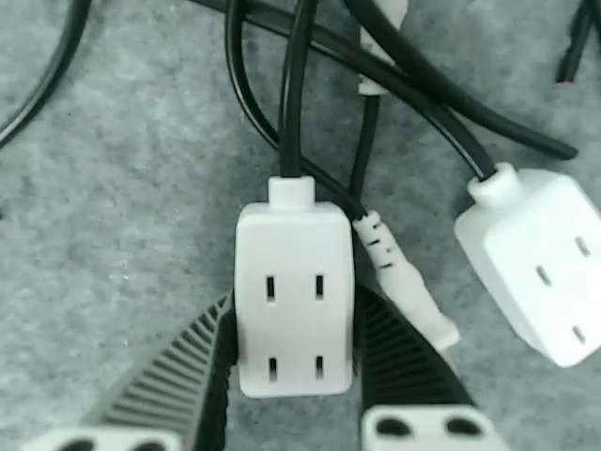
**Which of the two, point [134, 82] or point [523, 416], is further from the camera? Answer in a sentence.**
Point [523, 416] sits farther back.

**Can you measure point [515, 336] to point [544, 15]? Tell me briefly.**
roughly 89 millimeters

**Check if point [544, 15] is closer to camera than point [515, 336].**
yes

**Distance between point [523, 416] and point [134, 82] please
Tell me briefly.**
About 154 millimeters apart.

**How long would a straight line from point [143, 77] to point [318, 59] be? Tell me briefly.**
Approximately 43 millimeters.

